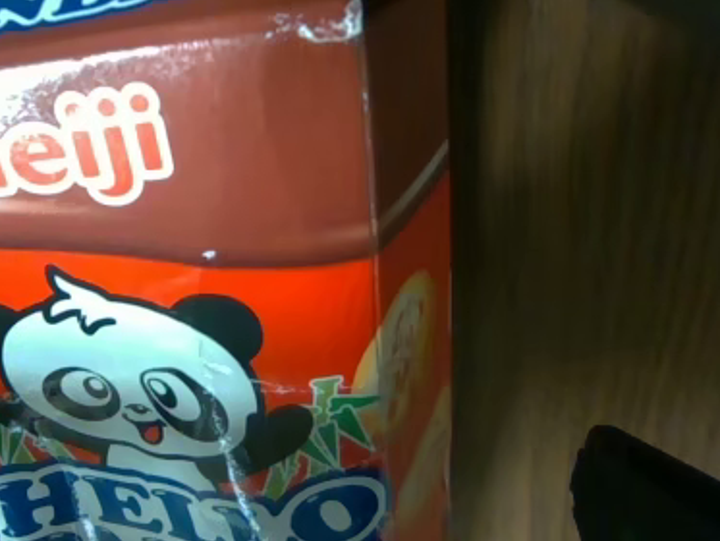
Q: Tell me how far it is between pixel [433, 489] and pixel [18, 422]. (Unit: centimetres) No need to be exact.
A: Approximately 6 cm.
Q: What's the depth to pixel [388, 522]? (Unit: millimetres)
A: Approximately 81 mm.
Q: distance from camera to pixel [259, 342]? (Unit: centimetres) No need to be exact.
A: Approximately 6 cm.
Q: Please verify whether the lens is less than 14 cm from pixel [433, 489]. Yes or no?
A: Yes.
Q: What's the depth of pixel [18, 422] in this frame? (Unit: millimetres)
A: Approximately 73 mm.
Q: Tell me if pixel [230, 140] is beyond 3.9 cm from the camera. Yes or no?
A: Yes.
